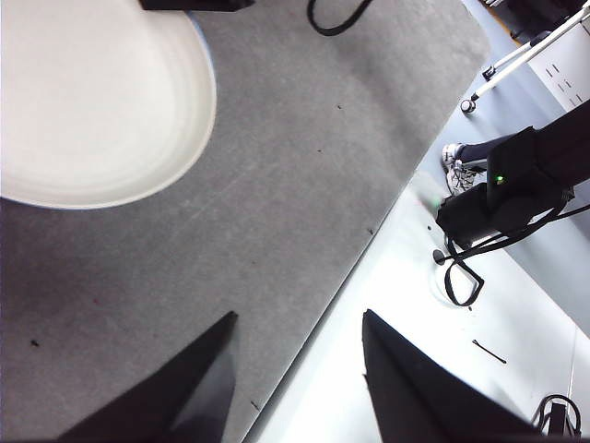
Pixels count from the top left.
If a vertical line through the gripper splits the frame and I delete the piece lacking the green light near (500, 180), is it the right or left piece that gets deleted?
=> left
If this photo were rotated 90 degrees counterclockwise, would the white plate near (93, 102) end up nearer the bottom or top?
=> bottom
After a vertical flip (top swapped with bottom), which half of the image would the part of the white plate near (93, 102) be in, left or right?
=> left
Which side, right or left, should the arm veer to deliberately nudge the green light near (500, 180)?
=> right
